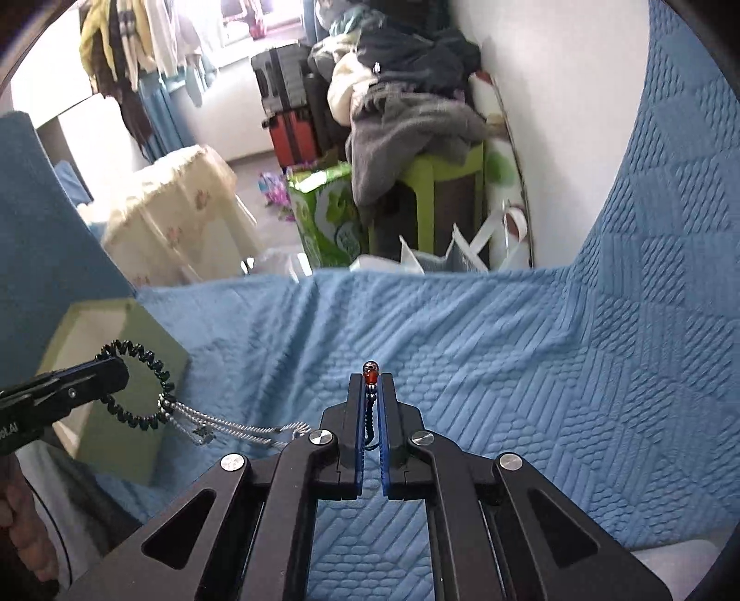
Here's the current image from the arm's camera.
> Where along the depth axis is the surface at (313, 81), counting from the camera? Answer in cm. Answer in JSON.
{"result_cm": 104.4}
> The surface at (298, 155) and the surface at (381, 430): which one is nearer to the camera? Answer in JSON.
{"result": "surface at (381, 430)"}
> depth of the surface at (274, 434)
Answer in cm. Answer in JSON.
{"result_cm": 23.3}
